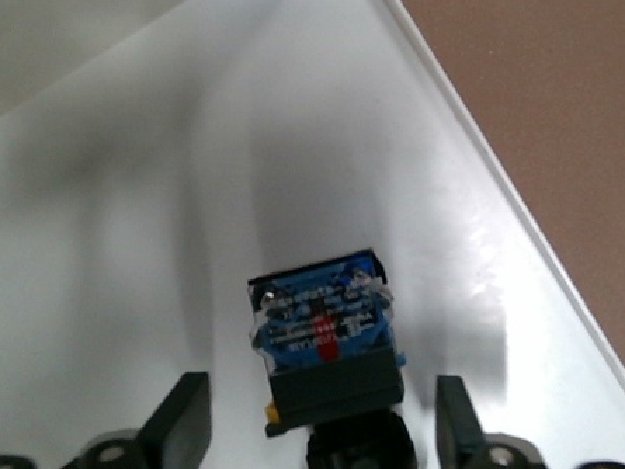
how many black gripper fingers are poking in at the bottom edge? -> Two
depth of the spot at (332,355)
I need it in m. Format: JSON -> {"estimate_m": 0.138}
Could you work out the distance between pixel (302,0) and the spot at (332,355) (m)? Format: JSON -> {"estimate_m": 0.102}
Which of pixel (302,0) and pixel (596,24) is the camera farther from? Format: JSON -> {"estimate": "pixel (596,24)"}
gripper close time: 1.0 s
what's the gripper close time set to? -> 1.0 s
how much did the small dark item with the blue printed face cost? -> Can't tell the price from the photo.
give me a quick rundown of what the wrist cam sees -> A small boxy dark item with a blue, red and white printed face sits on a shiny silvery-white surface, near the black gripper. A brown surface shows beyond the pale edge at the upper right.
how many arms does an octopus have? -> An octopus has eight arms.
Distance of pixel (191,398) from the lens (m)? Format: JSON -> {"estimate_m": 0.147}
